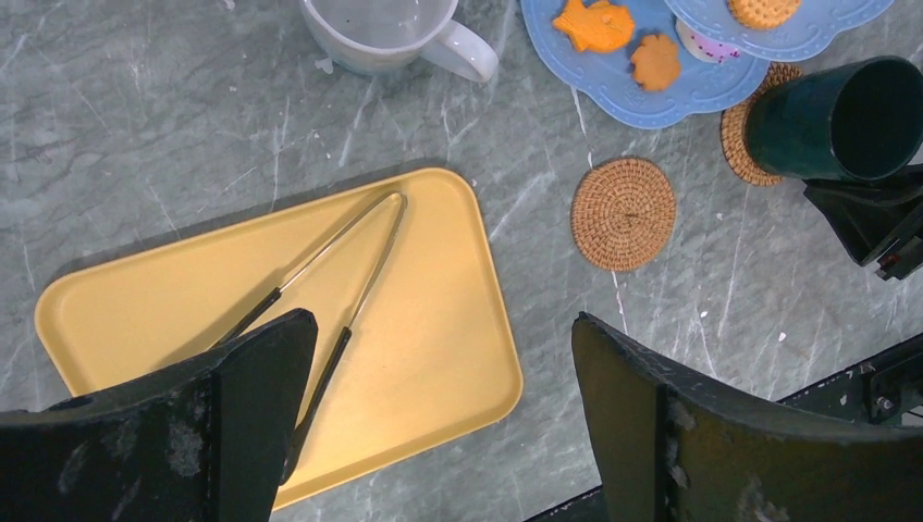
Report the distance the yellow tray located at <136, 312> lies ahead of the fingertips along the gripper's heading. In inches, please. Looks like 3.8in.
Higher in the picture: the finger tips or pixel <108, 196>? Pixel <108, 196> is higher in the picture.
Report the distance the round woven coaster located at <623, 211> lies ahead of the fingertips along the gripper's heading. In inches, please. Looks like 8.2in.
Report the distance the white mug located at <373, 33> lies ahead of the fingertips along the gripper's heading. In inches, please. Looks like 9.9in.
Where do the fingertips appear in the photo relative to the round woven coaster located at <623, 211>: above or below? In the photo, the fingertips are below the round woven coaster located at <623, 211>.
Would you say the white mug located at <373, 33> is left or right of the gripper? left
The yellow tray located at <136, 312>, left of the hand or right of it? left
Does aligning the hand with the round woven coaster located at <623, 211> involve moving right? yes
